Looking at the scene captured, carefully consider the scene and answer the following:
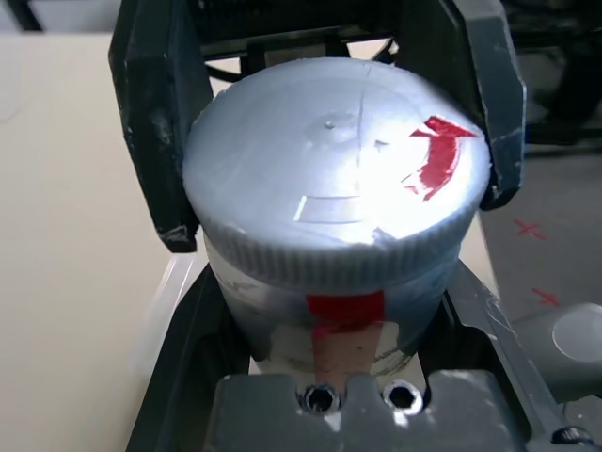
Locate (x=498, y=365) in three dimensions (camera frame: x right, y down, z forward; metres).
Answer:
(0.038, 0.027, 0.072)

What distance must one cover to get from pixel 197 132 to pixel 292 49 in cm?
6.7

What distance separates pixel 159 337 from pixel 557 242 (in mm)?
1335

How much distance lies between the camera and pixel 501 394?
0.063 m

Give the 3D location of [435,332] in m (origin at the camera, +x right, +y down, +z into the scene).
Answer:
(0.032, 0.025, 0.089)

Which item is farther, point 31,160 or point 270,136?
point 31,160

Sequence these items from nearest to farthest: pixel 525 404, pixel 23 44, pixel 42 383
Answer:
1. pixel 525 404
2. pixel 42 383
3. pixel 23 44

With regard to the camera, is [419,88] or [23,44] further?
[23,44]

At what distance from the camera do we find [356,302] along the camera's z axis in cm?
6.5

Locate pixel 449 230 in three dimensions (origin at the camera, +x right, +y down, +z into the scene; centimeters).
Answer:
(2.4, 0.0, 6.1)

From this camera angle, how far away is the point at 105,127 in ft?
1.508

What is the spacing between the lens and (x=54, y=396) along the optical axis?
0.247 m

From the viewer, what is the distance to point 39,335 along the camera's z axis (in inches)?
10.83

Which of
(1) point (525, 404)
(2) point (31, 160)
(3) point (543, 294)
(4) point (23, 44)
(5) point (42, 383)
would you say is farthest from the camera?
(3) point (543, 294)

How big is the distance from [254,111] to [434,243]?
0.043m

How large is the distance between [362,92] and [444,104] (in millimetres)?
17

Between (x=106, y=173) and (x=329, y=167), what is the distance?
403 millimetres

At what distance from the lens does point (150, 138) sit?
74 mm

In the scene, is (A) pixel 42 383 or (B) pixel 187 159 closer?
(B) pixel 187 159

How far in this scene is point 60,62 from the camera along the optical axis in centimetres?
57.9

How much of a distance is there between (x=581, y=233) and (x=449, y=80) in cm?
146.0

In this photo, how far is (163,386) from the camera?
2.79 inches

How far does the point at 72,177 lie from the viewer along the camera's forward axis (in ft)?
1.297
